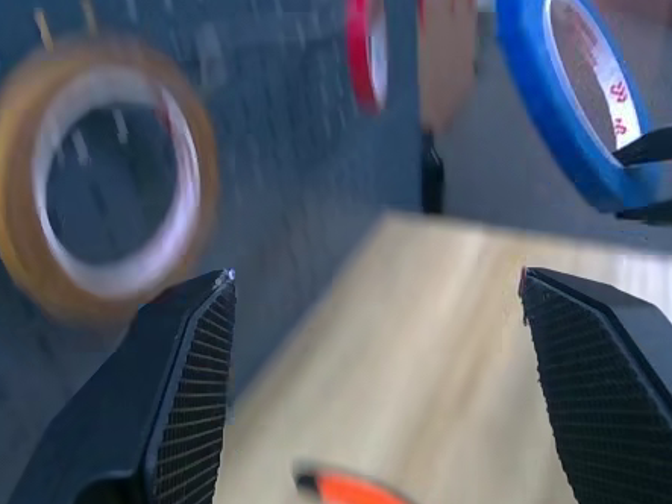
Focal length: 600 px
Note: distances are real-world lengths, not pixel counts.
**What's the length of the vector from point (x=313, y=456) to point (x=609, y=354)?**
12.1 in

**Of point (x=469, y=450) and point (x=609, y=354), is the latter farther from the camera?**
no

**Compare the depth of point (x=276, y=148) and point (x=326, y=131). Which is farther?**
point (x=326, y=131)

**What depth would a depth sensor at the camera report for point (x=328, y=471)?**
13.7 in

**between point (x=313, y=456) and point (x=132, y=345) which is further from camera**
point (x=313, y=456)

